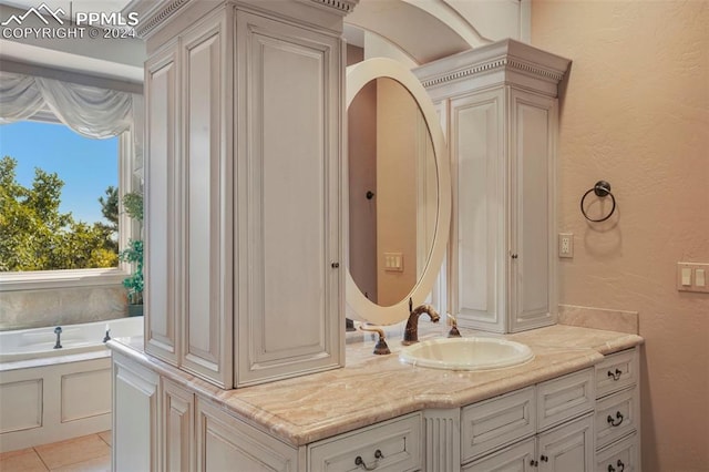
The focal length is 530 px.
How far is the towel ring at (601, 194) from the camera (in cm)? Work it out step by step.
Edge pixels: (599, 180), (599, 223)
Physical span ≈ 19.8 cm
Span in the image = 223 - 180 = 43 px
Depth = focal length × physical span / span in the image = 530 × 19.8 / 43 = 244.0 cm
